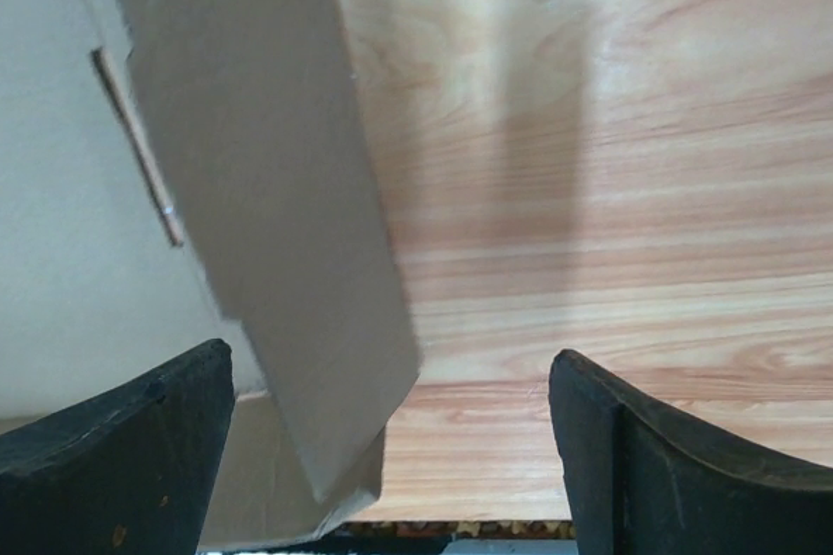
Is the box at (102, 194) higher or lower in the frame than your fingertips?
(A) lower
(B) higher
B

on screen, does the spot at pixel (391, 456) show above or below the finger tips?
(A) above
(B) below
B

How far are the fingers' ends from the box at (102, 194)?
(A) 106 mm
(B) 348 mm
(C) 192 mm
A

